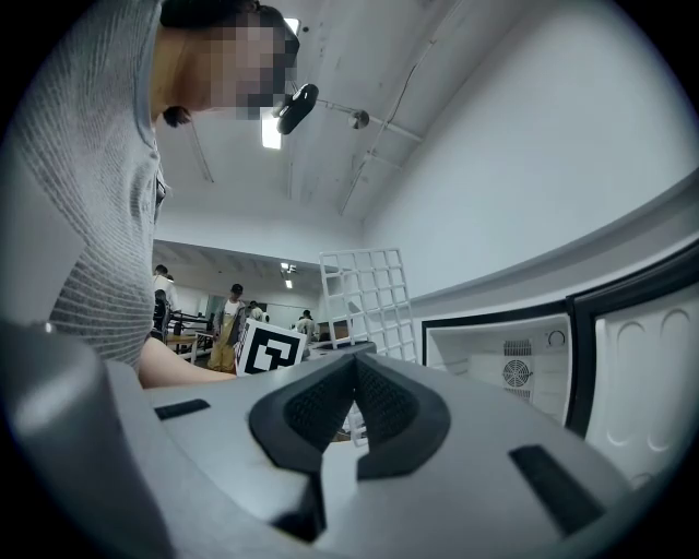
The actual distance between the point at (410, 227) and the point at (469, 306) is close to 0.94 meters.
Comparing how far the point at (469, 306) and the point at (434, 227) are from the camera, the nearer is the point at (469, 306).
Looking at the point at (221, 292) and the point at (410, 227), the camera sits closer to the point at (410, 227).
Along the camera's viewing axis, the point at (406, 194) is 1.68 meters out.
In camera coordinates, the point at (327, 132) has a depth of 1.56 meters.
The camera's distance to the point at (241, 158) comes out to 1.87 meters.
The distance separating the point at (406, 194) and the point at (327, 132) is roughly 1.19 meters.
